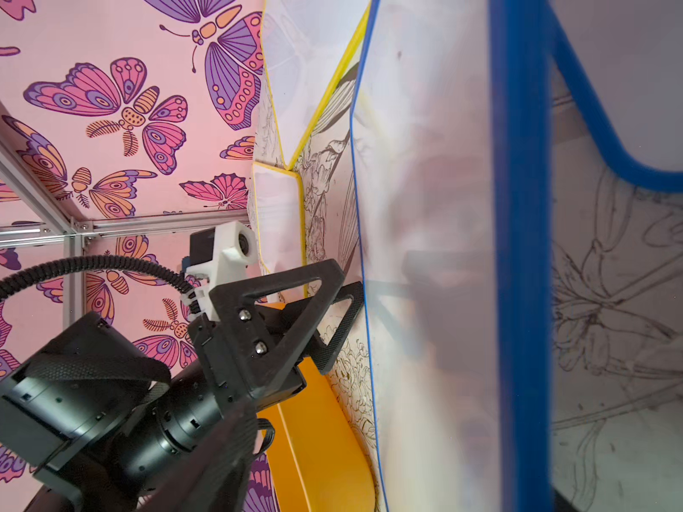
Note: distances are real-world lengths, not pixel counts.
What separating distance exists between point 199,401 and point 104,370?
0.058 m

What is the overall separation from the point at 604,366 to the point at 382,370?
172mm

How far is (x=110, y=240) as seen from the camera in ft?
2.368

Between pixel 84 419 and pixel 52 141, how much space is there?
0.535m

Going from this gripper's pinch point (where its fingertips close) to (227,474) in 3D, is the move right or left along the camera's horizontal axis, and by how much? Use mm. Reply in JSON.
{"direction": "left", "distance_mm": 32}

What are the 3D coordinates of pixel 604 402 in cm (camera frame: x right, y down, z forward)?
(10.0, 5.2, 10.5)

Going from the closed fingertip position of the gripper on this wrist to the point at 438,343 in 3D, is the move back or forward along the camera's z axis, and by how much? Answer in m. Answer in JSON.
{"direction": "forward", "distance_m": 0.088}

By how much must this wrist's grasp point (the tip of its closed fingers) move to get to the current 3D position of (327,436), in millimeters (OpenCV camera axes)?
(-19, 130, 214)

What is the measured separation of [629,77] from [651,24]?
1.3cm

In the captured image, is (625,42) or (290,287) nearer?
(625,42)

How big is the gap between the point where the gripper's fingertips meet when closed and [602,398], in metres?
0.095

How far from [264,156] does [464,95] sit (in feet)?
1.480

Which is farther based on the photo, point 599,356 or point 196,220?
point 196,220

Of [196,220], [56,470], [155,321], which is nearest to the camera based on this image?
[56,470]

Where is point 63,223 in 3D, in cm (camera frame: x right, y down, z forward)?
(-58.8, -6.5, 63.5)

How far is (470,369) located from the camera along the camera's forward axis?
16.2 centimetres

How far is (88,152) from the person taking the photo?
54.2 centimetres

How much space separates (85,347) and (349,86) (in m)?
0.251

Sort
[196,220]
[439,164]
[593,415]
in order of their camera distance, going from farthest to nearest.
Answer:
[196,220] → [439,164] → [593,415]

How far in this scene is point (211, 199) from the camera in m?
0.758

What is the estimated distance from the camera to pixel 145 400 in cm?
20.8

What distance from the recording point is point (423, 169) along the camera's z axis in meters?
0.173

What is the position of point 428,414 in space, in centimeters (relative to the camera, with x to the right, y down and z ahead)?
(6.2, 10.5, 20.3)

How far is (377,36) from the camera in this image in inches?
7.64

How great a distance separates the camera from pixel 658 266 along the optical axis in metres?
0.087

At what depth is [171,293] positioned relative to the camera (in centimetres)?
72.1

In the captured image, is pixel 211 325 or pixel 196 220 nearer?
pixel 211 325
